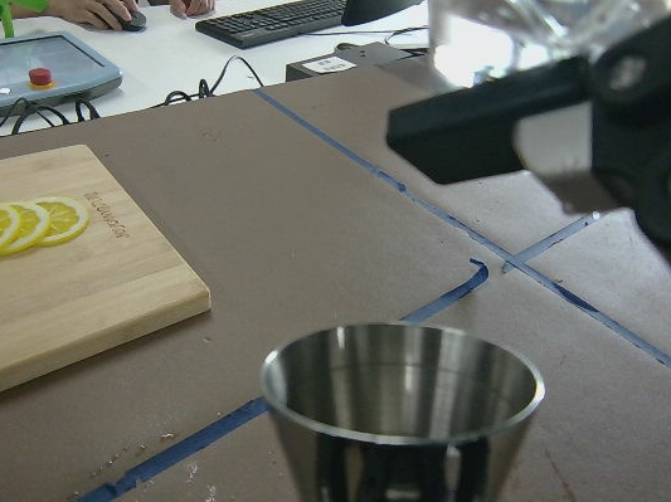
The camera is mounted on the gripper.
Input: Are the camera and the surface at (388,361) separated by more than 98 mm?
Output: Yes
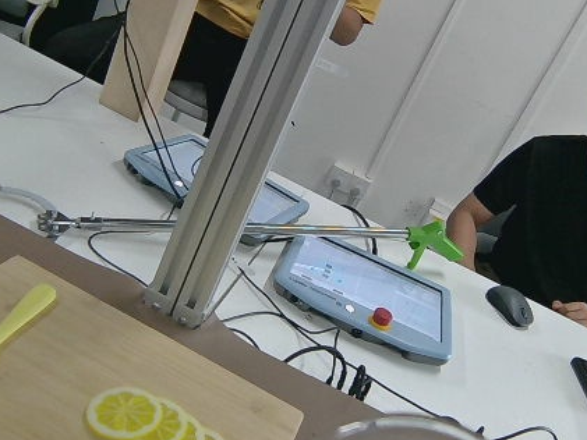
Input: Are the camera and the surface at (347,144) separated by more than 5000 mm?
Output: No
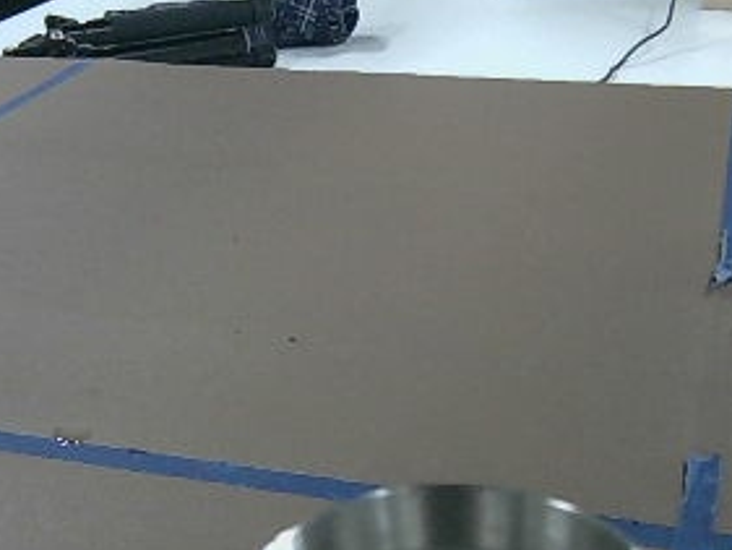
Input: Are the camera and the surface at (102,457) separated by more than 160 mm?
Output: Yes
